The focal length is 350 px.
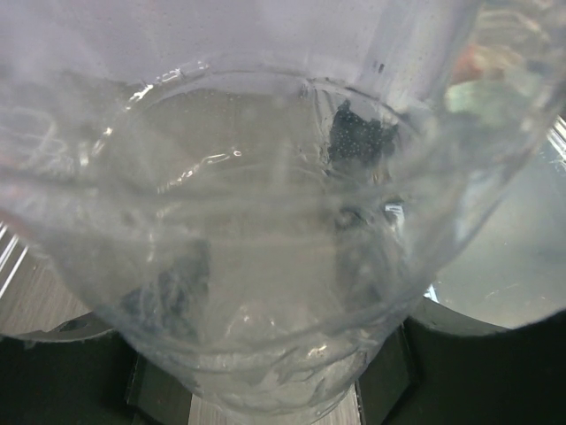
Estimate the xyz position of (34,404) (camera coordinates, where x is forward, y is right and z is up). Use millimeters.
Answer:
(29, -21, -16)

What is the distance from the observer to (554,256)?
1.714 feet

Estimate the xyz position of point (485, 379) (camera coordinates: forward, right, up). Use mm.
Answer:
(31, 18, -15)

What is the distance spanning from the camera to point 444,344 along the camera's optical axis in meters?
0.033

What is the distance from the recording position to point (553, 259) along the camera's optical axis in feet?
1.701

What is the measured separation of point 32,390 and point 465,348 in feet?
0.129

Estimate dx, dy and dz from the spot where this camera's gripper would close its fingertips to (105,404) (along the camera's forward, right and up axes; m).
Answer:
(-0.120, -0.012, 0.002)

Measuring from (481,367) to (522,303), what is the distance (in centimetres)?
53.5

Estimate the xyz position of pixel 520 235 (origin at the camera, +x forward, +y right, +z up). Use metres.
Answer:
(0.541, 0.373, -0.034)

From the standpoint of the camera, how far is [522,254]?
517mm

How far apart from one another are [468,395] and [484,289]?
0.518m

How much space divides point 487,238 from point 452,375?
0.581 m

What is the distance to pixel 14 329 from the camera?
36.4 cm

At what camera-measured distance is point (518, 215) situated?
571 millimetres

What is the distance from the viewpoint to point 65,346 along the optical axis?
3.2 cm

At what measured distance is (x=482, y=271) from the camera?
0.490 metres

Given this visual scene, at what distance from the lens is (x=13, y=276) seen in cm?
40.0
